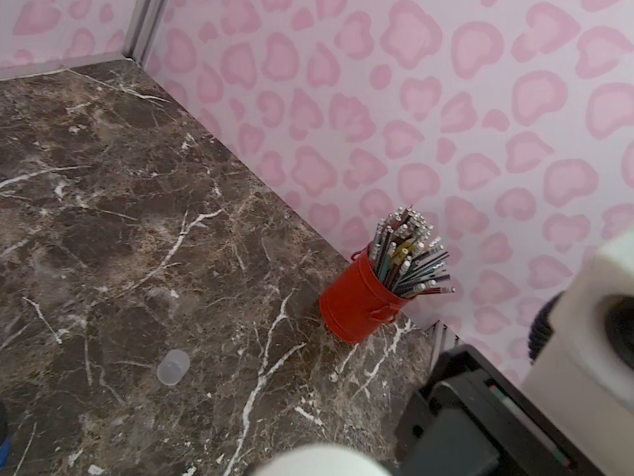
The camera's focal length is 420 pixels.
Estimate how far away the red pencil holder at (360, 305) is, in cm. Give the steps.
Physical size ≈ 8.2 cm
Edges: (338, 279), (379, 325)
Apparent size = √((379 − 338)² + (325 − 279)²) = 62 px
Distance from the camera = focal length × physical size / apparent size = 420 × 8.2 / 62 = 55.5 cm
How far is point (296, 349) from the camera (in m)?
0.55
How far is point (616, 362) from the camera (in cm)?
9.3
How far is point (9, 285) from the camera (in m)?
0.40
